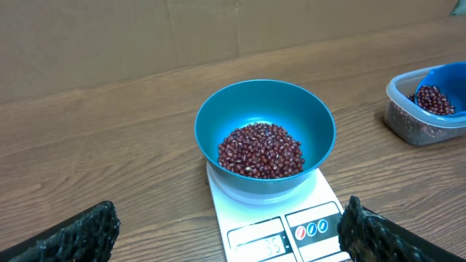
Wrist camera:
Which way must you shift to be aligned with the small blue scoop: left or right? I'm going with right.
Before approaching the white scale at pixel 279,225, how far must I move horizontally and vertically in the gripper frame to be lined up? The gripper should go 0.055 meters to the right and 0.153 meters down.
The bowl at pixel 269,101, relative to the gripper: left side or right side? For the bowl at pixel 269,101, it's right.
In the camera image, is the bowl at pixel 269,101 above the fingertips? Yes.
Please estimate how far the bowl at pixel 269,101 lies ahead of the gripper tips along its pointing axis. Roughly 0.271 meters.
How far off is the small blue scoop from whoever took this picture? It's about 0.364 meters away.
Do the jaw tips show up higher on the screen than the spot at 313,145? No.
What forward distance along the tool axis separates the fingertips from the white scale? 0.133 meters forward.
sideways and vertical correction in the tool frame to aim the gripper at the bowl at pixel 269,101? To center the bowl at pixel 269,101 on the tool axis, the gripper moves 0.055 meters to the right and 0.045 meters down.
